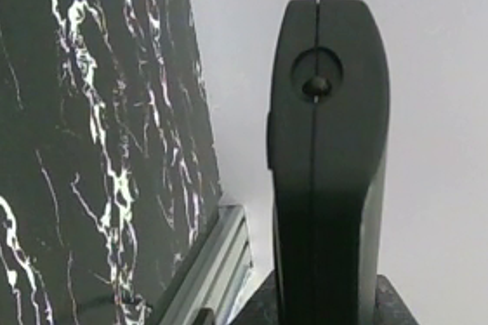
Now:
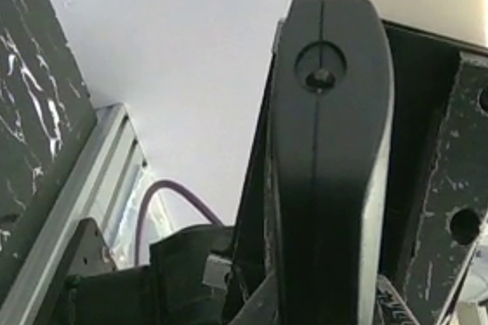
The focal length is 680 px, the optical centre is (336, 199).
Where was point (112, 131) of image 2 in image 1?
[232, 230]
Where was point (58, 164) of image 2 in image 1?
[190, 253]
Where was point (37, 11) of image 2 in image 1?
[197, 112]
